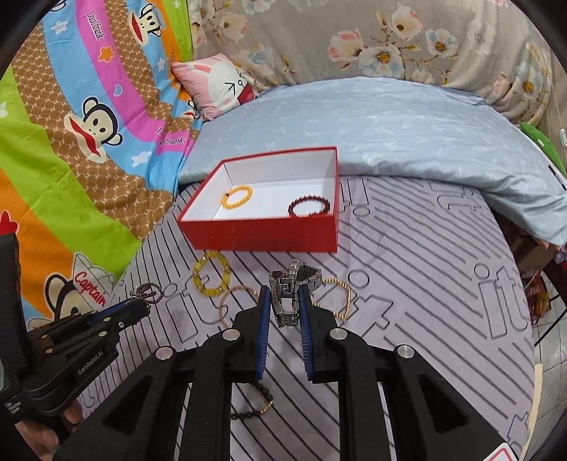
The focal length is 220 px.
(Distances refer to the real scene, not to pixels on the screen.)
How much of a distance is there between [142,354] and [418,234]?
0.419 m

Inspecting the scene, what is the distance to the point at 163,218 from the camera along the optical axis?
43.8cm

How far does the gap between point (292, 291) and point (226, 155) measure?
0.456 meters

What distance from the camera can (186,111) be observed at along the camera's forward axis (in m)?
0.698

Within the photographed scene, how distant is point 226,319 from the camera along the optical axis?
0.814 feet

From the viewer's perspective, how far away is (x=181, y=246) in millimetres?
356

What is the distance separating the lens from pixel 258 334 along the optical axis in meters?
0.076

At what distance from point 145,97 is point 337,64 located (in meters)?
0.853

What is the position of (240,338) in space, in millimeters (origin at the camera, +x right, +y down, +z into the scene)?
(-16, 35, 71)

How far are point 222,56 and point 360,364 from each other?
1283mm

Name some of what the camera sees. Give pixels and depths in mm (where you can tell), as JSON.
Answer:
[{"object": "silver metal watch", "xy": [288, 301], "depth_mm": 128}, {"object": "open red box", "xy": [262, 235], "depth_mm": 280}, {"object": "black-and-gold bead bracelet", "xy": [255, 407]}, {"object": "beads", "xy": [149, 292]}]

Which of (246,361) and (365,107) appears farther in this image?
(365,107)

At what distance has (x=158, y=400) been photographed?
4.0 cm

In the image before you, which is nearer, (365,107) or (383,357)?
(383,357)

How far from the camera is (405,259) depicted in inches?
9.70

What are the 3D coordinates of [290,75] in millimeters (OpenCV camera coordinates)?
(26, -826, 894)

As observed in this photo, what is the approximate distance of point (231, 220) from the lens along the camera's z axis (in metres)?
0.269

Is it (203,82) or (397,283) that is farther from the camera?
(203,82)
